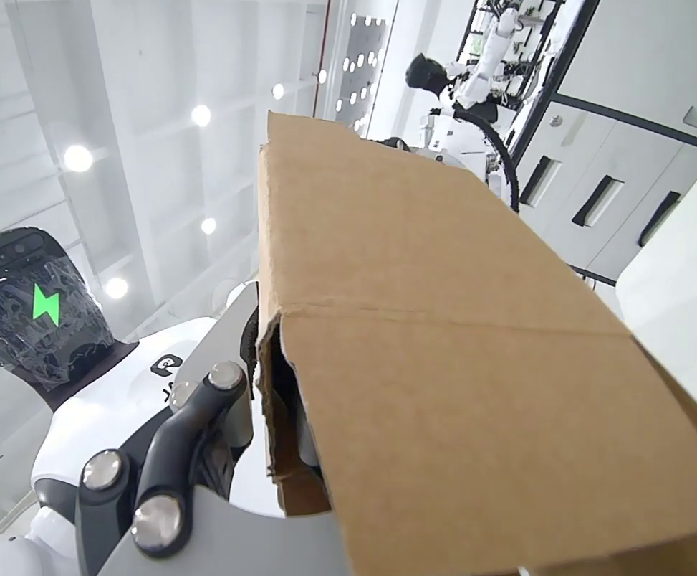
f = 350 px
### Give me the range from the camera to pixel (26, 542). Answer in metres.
0.26

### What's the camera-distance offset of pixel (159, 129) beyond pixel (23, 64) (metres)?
1.29

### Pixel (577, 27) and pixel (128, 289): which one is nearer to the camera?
pixel (577, 27)

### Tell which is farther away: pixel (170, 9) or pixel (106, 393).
pixel (170, 9)

